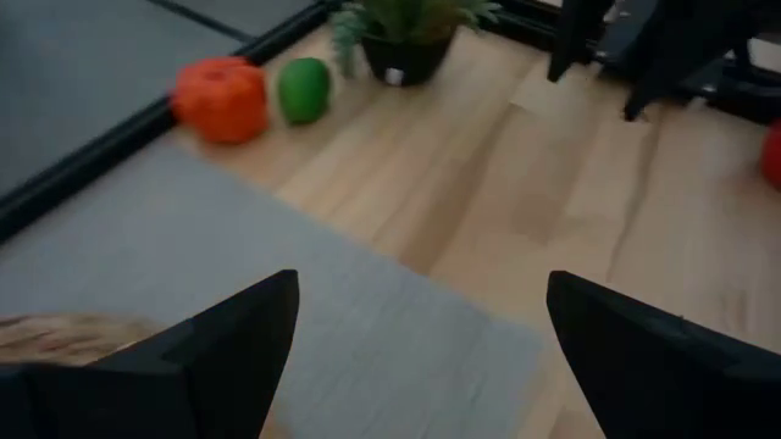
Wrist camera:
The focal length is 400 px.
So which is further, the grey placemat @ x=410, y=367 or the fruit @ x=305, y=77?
The fruit is the farther one.

